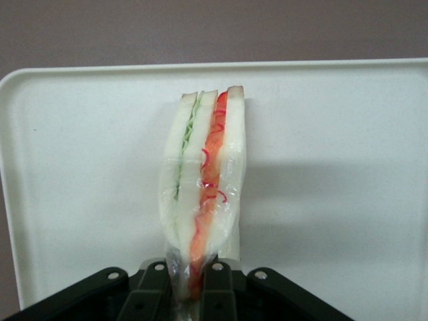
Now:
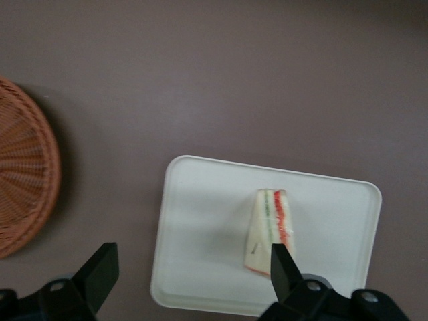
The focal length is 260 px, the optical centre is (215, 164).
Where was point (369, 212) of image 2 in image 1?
out of view
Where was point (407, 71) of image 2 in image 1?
out of view
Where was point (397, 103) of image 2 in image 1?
out of view
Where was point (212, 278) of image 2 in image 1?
hidden
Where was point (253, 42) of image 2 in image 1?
out of view
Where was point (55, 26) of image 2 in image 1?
out of view
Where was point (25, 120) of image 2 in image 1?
out of view
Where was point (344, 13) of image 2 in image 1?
out of view
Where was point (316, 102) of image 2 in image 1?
out of view
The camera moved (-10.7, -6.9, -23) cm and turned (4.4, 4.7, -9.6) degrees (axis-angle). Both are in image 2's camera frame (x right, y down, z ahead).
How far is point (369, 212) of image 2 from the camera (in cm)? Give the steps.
In image 1: out of view, so can't triangulate
Estimated depth ~ 46.4 cm
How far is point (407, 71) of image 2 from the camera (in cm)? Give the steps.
In image 1: out of view, so can't triangulate
Estimated depth ~ 45.2 cm
